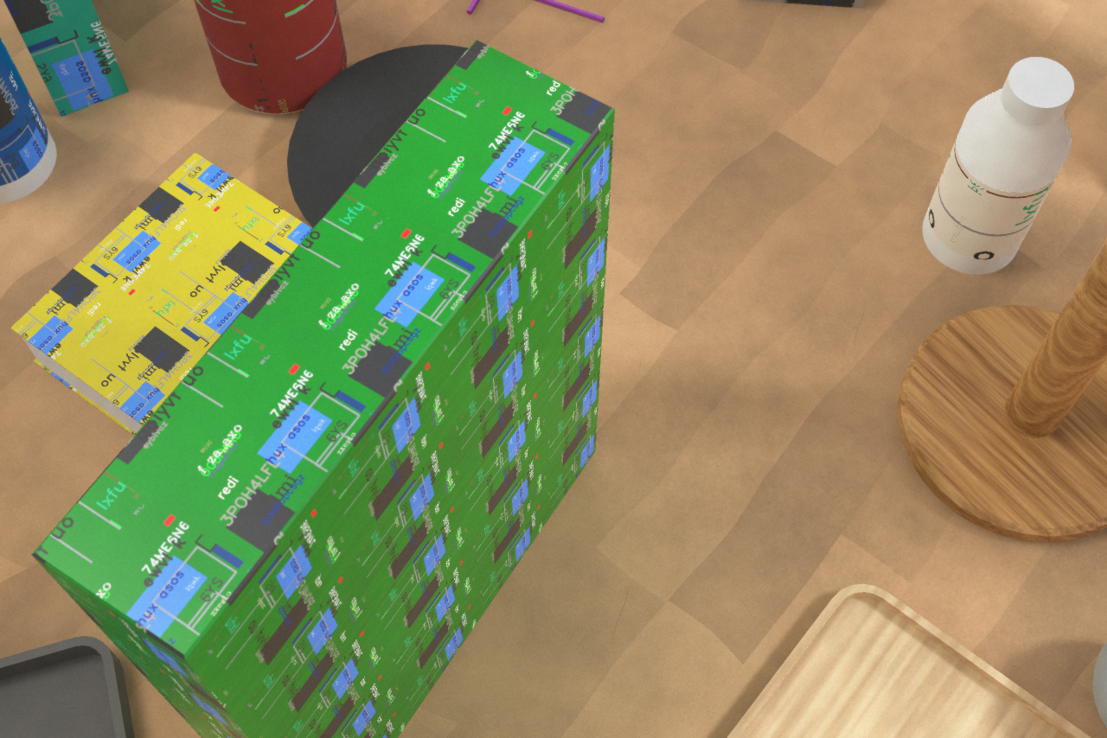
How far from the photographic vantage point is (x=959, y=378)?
2.315 ft

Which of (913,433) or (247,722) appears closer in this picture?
(247,722)

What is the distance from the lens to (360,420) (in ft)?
1.345

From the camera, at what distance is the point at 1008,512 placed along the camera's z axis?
2.204ft

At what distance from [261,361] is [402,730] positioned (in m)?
0.274

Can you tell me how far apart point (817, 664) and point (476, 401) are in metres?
0.250

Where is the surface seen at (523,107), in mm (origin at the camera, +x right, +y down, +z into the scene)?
(-10, -86, 464)

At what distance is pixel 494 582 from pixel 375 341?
0.252 meters

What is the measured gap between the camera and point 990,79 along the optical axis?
0.812m

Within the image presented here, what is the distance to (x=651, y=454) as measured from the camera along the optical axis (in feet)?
2.302

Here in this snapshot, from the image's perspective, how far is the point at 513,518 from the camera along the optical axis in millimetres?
621

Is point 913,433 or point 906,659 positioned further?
point 913,433

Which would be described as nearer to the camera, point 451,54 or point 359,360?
point 359,360

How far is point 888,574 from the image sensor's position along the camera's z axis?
67.2 centimetres

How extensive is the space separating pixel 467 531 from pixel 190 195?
0.904 feet

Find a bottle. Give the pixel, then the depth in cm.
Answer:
[1001,169], 67.4 cm

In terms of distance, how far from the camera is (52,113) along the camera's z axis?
2.633 ft

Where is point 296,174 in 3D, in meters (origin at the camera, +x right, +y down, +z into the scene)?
(-0.139, -0.105, 0.763)
